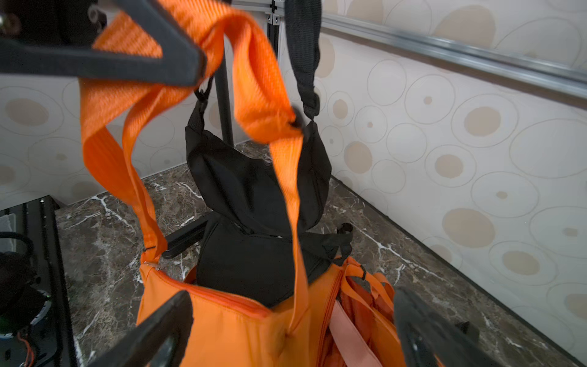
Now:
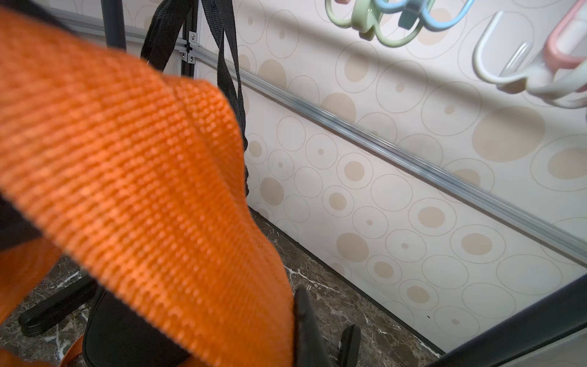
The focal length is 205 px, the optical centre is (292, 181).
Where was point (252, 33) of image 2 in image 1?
out of view
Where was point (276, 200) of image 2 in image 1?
[363, 167]
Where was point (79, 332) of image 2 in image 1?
[194, 262]
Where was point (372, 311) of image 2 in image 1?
[496, 312]
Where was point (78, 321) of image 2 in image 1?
[194, 254]
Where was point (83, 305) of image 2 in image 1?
[197, 243]
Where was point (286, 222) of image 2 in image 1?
[374, 192]
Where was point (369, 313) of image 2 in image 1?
[491, 315]
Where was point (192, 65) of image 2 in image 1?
[277, 27]
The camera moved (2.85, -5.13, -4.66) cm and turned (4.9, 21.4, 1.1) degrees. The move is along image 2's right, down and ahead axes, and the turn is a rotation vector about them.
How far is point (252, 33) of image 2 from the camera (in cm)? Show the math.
Match in image 1: out of view, so can't triangulate
Depth by eye ≈ 59.2 cm
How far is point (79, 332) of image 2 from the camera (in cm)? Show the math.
Match in image 1: (194, 262)
Lens distortion: small, but non-square pixels can throw off triangulation
Depth by eye ≈ 38.7 cm
